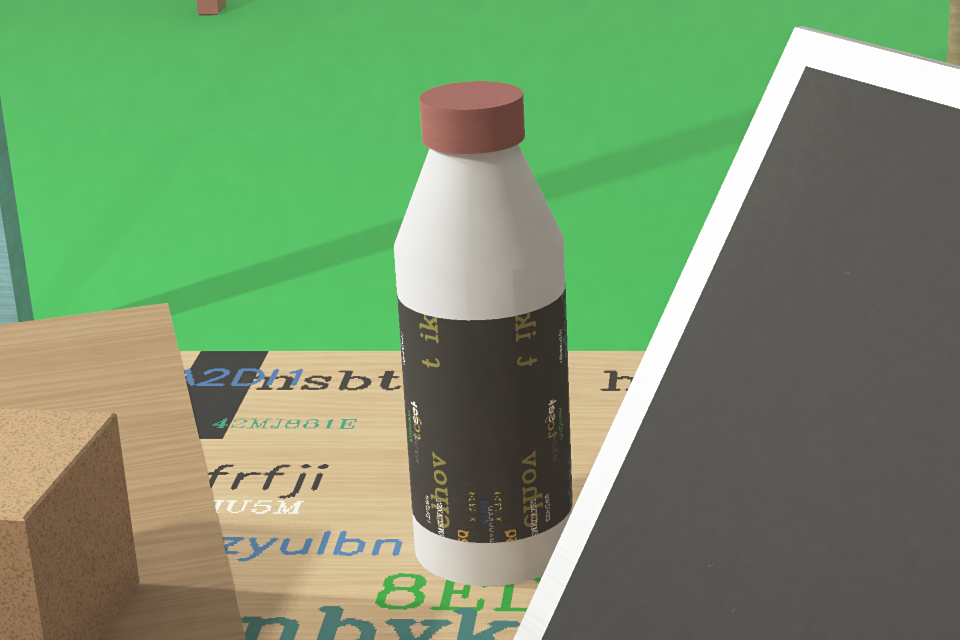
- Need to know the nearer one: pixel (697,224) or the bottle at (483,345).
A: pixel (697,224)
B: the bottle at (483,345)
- B
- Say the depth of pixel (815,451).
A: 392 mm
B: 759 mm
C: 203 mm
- A
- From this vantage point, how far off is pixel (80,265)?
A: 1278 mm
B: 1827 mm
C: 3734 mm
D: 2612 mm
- D
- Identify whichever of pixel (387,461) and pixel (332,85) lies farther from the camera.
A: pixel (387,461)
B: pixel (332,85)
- B
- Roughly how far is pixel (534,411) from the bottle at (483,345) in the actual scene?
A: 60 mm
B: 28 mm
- B
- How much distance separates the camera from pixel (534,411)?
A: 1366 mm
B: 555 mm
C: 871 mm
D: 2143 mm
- B
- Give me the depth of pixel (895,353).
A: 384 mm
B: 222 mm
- A
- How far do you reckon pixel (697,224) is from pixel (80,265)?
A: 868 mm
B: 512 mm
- A
